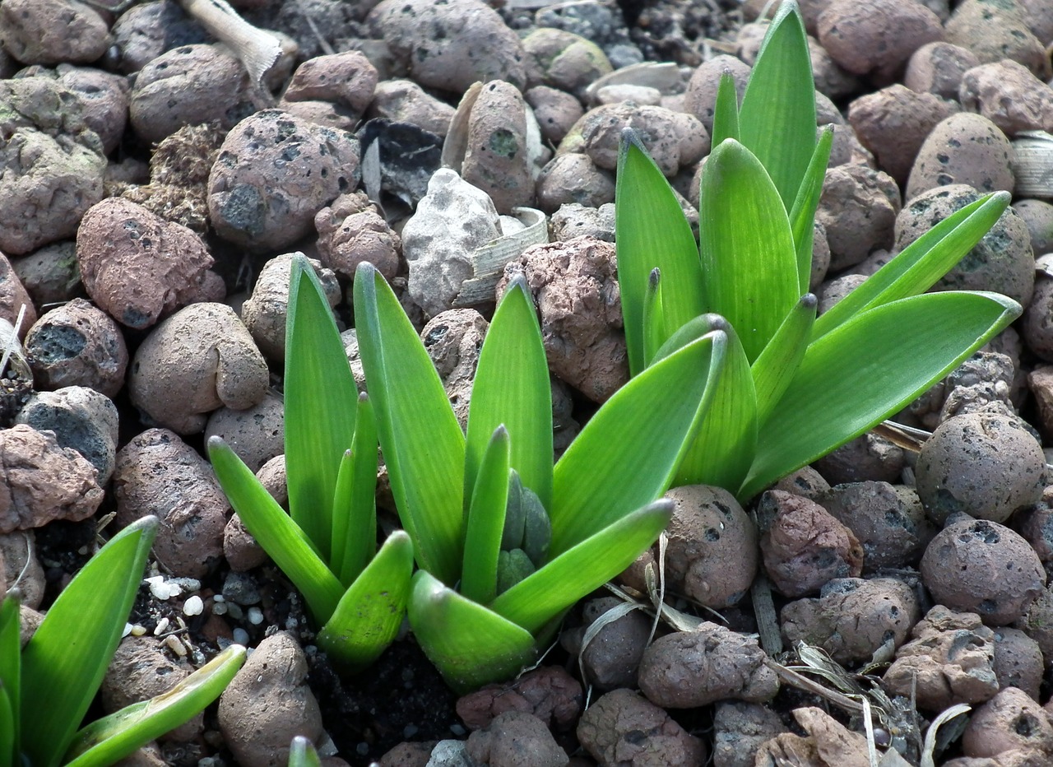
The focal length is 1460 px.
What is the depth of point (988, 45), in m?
0.38
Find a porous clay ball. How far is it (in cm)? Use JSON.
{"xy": [278, 178], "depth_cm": 30.6}
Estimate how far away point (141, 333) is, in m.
0.29
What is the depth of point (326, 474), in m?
0.26
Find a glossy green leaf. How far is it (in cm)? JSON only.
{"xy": [412, 425], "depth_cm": 24.8}
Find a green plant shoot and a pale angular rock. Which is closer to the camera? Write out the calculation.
Green plant shoot: at (515, 480), depth ~ 24.5 cm
Pale angular rock: at (446, 239), depth ~ 30.3 cm
Comparison: 24.5 < 30.3
Closer: green plant shoot
